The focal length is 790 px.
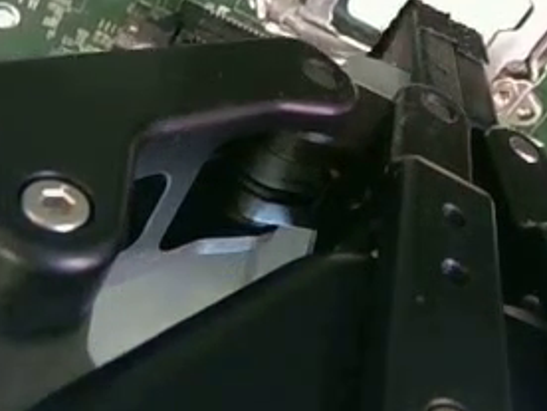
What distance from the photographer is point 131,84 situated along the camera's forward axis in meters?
0.094

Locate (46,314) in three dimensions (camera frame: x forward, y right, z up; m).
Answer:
(0.076, -0.020, -0.009)

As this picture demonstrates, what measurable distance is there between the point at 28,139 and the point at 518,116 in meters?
0.181

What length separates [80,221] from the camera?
76 millimetres

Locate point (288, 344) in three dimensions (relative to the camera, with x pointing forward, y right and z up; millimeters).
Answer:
(78, 2, -13)

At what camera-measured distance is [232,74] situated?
10.4 cm

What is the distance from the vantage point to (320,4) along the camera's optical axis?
0.207 meters

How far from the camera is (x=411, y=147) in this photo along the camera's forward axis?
0.354 feet

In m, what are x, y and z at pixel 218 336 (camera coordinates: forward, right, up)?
(0.076, -0.005, -0.012)

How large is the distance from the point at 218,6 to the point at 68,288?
0.159 meters

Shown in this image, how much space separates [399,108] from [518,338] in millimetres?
41

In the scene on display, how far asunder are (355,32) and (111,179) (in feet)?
0.474

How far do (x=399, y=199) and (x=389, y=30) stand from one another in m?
0.075

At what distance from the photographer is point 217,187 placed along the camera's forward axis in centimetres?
11.2

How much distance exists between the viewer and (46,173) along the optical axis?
0.259 ft

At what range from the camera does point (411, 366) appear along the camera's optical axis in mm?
72

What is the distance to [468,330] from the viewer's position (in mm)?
78
